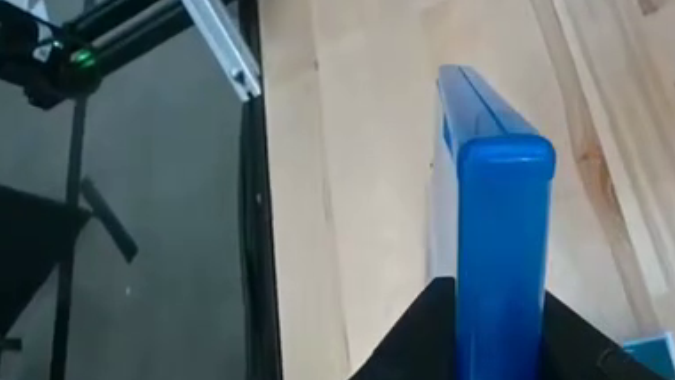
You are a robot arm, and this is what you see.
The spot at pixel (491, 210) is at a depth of 7 centimetres.
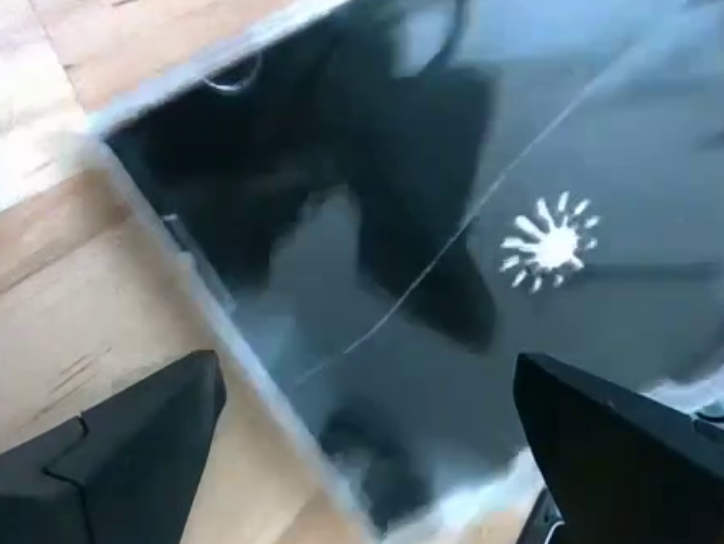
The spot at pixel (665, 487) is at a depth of 7 centimetres.
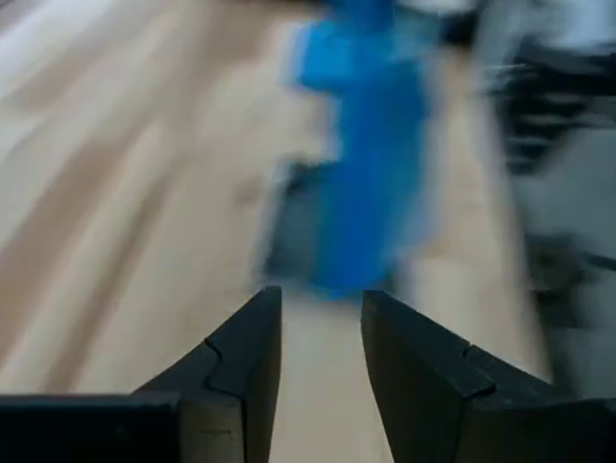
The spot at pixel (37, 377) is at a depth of 25 centimetres.
